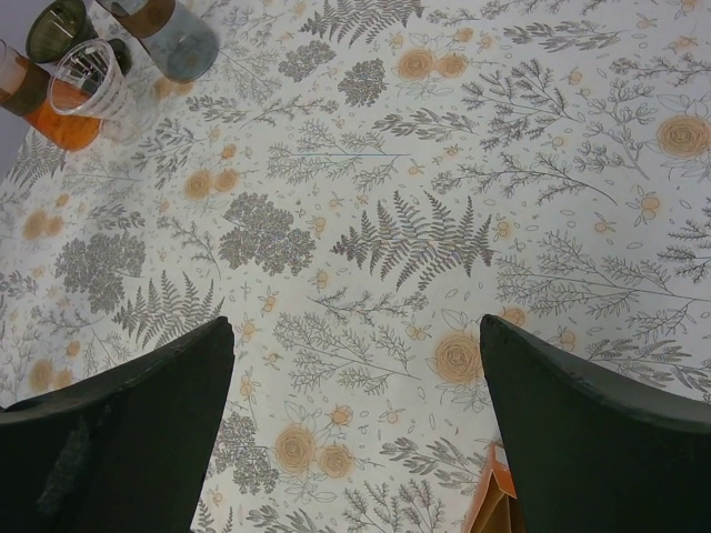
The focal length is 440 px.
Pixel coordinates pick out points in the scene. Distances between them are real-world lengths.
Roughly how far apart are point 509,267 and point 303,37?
38.1cm

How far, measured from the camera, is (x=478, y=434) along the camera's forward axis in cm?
35.2

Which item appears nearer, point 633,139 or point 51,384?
point 633,139

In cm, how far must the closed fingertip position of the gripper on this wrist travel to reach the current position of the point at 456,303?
25.3

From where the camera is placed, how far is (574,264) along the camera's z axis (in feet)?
1.186

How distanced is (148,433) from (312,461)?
332mm

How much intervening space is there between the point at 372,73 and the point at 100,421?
48.2 cm

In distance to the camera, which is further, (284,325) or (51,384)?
(51,384)

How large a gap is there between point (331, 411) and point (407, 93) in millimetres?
332

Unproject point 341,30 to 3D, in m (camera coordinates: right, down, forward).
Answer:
(-0.022, -0.288, 0.516)

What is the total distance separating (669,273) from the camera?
1.106ft

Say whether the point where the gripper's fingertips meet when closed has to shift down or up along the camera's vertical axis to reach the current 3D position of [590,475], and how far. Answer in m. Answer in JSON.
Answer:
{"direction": "down", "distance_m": 0.018}

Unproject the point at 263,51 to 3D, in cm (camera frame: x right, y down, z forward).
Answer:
(-12.2, -28.0, 55.0)

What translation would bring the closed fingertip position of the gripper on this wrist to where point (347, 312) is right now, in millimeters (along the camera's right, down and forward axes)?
(-10, 20, 269)

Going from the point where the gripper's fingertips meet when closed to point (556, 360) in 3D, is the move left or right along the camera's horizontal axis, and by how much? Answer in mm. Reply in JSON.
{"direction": "right", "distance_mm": 47}

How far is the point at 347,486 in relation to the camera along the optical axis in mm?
375

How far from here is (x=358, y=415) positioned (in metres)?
0.388

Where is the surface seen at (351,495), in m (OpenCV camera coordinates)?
(-0.007, 0.193, 0.372)

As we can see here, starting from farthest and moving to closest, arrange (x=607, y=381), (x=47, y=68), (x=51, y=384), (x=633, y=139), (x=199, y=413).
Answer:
(x=47, y=68) > (x=51, y=384) > (x=633, y=139) > (x=199, y=413) > (x=607, y=381)

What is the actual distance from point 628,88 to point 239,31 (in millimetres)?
471

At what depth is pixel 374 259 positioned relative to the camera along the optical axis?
1.388 ft

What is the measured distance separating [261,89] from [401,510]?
482 millimetres

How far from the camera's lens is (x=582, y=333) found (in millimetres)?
346

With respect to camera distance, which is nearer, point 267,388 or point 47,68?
point 267,388

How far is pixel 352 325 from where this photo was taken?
1.354 ft

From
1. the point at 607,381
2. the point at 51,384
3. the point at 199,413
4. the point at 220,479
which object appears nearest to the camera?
the point at 607,381

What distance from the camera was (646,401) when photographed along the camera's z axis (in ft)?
0.247
